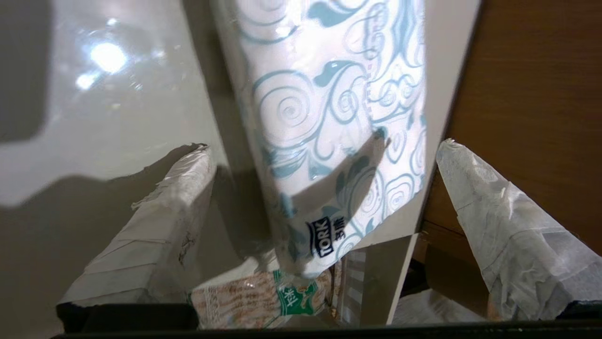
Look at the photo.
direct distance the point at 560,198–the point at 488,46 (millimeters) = 134
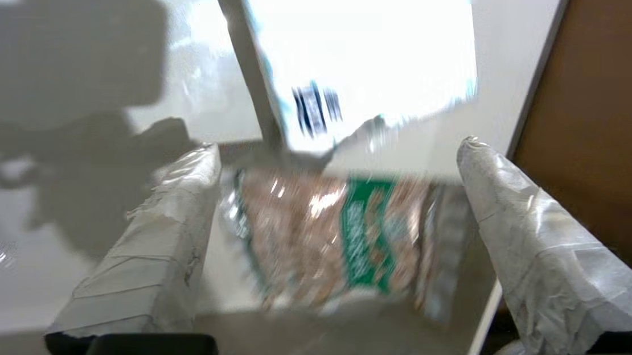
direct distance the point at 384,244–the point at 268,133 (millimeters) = 190
